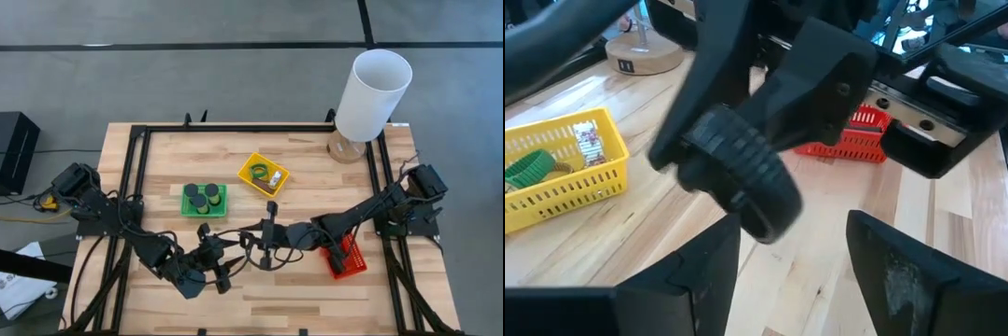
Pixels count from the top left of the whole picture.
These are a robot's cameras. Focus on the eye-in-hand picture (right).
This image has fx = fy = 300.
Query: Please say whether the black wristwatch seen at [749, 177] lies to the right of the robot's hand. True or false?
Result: False
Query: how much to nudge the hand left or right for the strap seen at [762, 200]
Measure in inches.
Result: Left 0.5 inches
